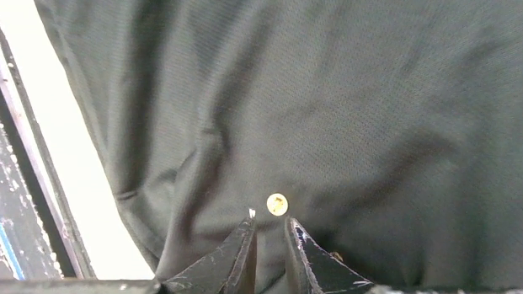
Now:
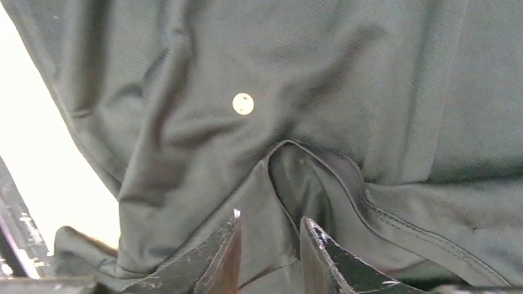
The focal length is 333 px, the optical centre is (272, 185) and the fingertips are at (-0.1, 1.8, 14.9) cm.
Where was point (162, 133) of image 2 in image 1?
[192, 226]
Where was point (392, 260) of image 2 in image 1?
out of view
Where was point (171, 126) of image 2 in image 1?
[201, 220]
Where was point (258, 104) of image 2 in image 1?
[292, 206]
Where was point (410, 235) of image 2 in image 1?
out of view
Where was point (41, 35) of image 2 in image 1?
[98, 122]
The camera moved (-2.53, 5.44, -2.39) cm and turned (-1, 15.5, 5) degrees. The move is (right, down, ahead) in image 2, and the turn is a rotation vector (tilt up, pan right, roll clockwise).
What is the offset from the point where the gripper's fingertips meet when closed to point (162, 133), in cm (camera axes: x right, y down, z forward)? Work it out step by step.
In image 1: (192, 226)
Lens distortion: small
With the camera's turn undone = (192, 226) rotated by (1, -15.5, -5) degrees = (92, 236)
Disparity in y = 236 - 133 = 103 px
Pixels from centre = 236 - 185 = 51 px
Depth = (focal length * move down - pixels from centre * move ahead) / disparity = (333 * 5.44 - 51 * (-2.39)) / 103 = (1811.52 - (-121.89)) / 103 = 1933.41 / 103 = 18.8 cm
Right of the camera = (x - centre x) * depth / focal length = (162 - 272) * 18.8 / 333 = -6.2 cm
Down from the camera = (y - centre y) * depth / focal length = (133 - 185) * 18.8 / 333 = -2.9 cm
From the fingertips = (right, down, depth) - fingertips = (-6.2, -2.9, 18.8) - (-0.1, 1.8, 14.9) = (-6.1, -4.7, 3.9) cm
If I closed now, would that point be between the fingertips? no
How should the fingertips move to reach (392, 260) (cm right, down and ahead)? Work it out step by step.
In image 1: out of view, so can't triangulate
Estimated depth ≈ 17.7 cm
Right of the camera = (x - centre x) * depth / focal length = (392 - 272) * 17.7 / 333 = 6.4 cm
Down from the camera = (y - centre y) * depth / focal length = (260 - 185) * 17.7 / 333 = 4.0 cm
From the fingertips = (right, down, depth) - fingertips = (6.4, 4.0, 17.7) - (-0.1, 1.8, 14.9) = (6.5, 2.2, 2.8) cm
If I closed now, would that point be between the fingertips? no
